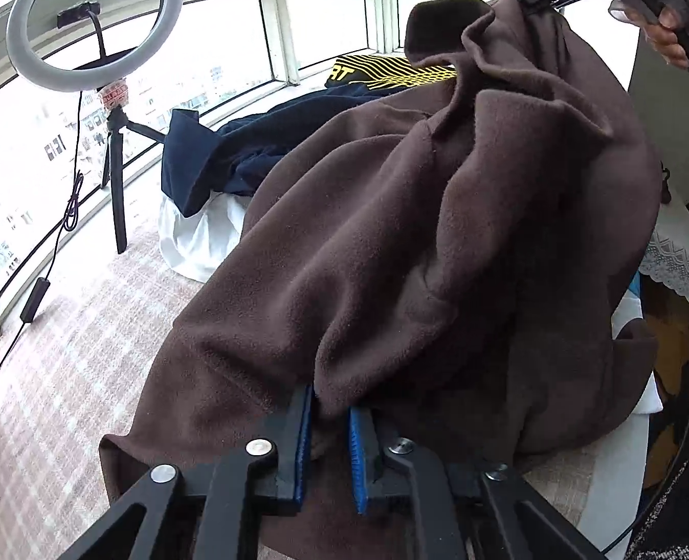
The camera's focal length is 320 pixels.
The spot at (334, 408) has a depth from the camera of 10 centimetres.
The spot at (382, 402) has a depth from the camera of 10 centimetres.
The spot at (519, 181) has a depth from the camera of 7 centimetres.
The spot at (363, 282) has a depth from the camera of 9 centimetres.
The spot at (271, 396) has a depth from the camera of 11 centimetres.
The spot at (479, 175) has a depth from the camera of 7 centimetres.
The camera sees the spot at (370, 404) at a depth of 10 centimetres.
